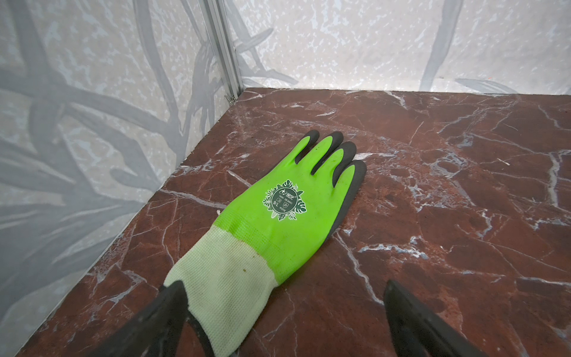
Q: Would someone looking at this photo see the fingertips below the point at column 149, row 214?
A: yes
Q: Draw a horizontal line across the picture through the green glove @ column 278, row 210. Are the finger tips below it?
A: yes
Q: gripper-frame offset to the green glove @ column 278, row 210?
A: left 4 millimetres, down 30 millimetres and forward 105 millimetres
